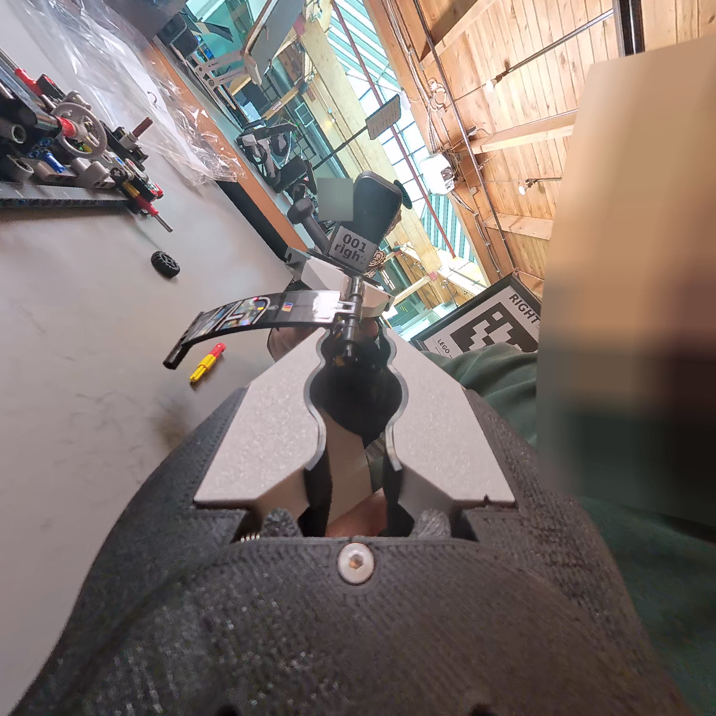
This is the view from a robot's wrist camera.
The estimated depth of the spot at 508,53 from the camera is 3.212 metres.
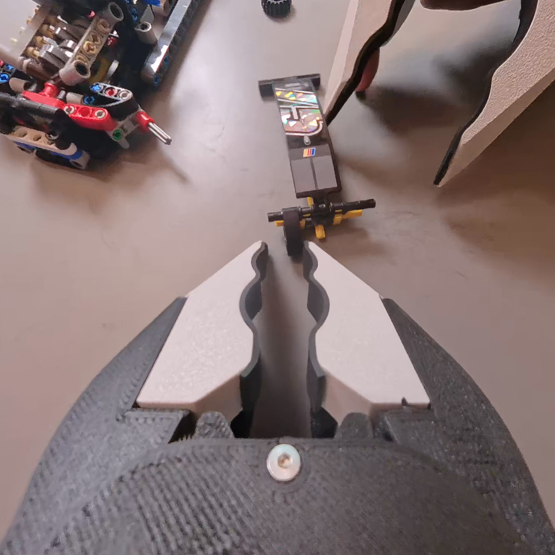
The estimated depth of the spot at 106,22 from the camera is 0.147 metres.
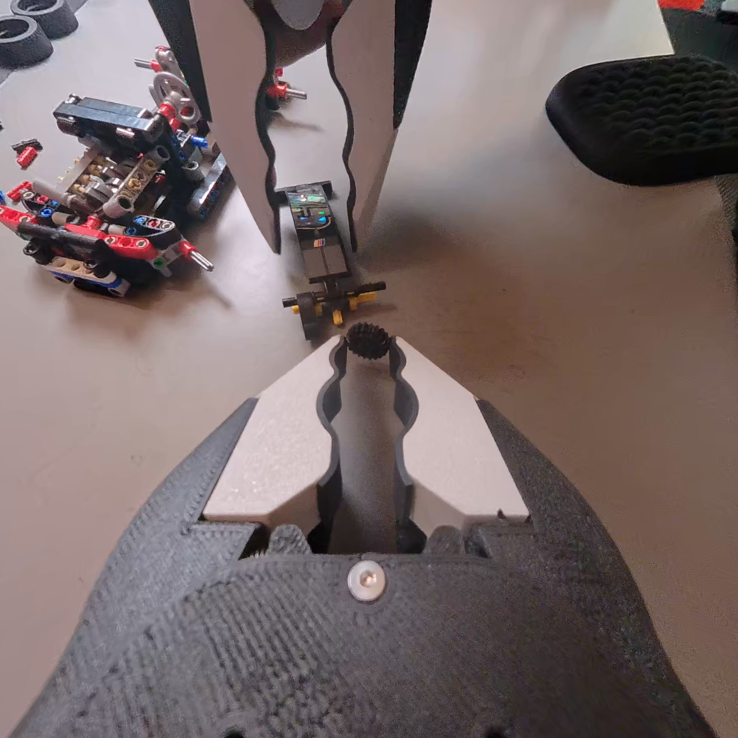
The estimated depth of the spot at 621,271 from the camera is 0.204 metres.
